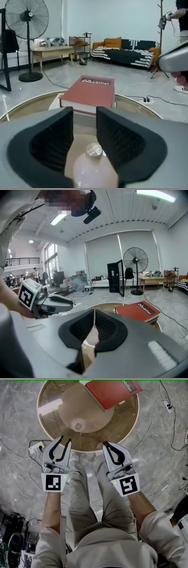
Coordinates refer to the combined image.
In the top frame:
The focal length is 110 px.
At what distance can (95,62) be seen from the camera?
302.3cm

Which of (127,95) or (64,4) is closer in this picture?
(127,95)

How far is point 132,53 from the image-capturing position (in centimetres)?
245.9

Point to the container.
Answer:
(91, 182)

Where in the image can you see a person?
(186, 12)

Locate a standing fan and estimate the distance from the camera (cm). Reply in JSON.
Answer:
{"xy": [25, 16], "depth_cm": 122.7}

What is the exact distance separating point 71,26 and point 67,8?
1.663ft

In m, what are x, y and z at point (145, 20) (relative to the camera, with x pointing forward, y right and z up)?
(2.445, 1.432, 1.813)

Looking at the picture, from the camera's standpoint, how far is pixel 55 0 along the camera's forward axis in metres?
2.18

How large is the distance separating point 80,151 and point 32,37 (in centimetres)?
180.3

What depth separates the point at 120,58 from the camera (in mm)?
2628

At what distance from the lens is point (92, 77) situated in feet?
1.85

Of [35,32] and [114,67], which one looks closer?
[35,32]

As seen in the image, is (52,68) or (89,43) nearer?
(52,68)

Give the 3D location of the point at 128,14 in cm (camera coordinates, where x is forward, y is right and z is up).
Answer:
(258.2, 102.4, 209.2)

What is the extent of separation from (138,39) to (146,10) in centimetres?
81.3

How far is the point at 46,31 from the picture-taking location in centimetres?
240.6

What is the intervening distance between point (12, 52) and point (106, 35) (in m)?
2.64

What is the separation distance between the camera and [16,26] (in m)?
1.22

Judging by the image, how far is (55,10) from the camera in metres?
2.30
